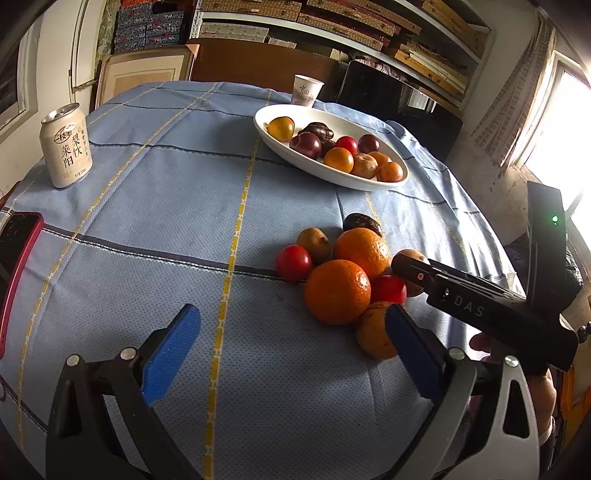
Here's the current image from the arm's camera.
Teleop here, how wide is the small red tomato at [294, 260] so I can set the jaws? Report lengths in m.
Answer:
0.027 m
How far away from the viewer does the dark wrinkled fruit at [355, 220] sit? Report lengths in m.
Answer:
0.202 m
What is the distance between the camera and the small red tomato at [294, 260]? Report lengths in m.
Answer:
0.163 m
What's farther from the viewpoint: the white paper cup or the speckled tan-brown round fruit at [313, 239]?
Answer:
The white paper cup
